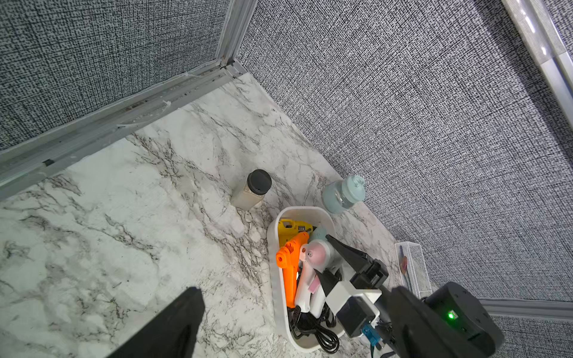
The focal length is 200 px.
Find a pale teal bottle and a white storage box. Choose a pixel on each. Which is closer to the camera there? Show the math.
Pale teal bottle: at (341, 194), depth ≈ 51.6 cm
White storage box: at (275, 278), depth ≈ 37.9 cm
Depths: 37.9 < 51.6
Closer to the camera: white storage box
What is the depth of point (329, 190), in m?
0.540
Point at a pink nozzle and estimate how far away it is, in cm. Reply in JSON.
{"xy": [316, 252], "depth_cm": 32.8}
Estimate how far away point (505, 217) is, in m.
0.550
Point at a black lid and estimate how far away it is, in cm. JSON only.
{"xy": [252, 192], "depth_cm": 35.6}
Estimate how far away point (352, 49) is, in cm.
47.3
